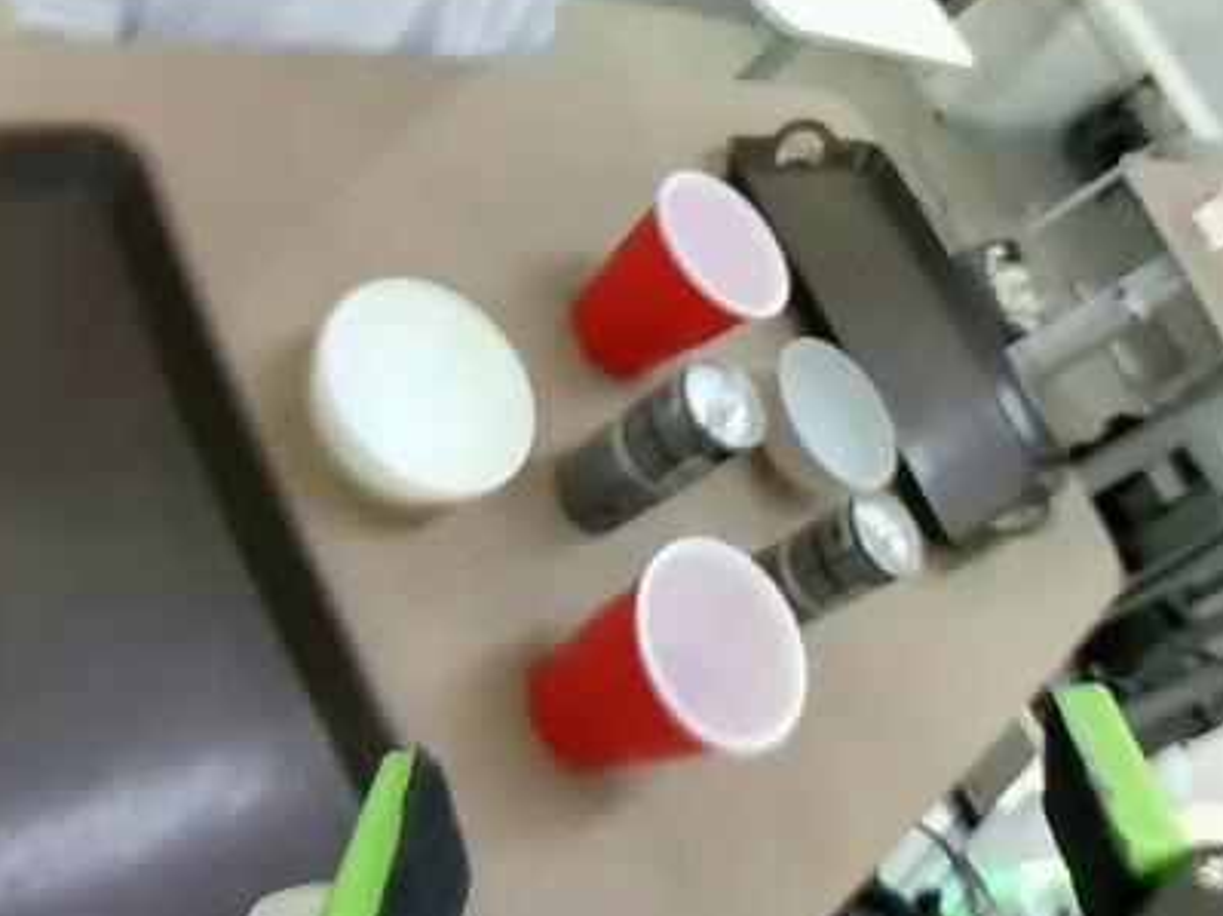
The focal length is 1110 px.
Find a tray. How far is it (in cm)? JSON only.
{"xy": [875, 283], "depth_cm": 99.0}
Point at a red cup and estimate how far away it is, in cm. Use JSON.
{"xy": [697, 271], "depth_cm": 60.6}
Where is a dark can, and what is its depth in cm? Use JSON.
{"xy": [697, 421], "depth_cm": 52.9}
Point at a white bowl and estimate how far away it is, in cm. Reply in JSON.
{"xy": [418, 390], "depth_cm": 50.0}
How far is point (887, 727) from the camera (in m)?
0.684
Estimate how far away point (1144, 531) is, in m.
2.294
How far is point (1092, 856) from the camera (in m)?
0.115
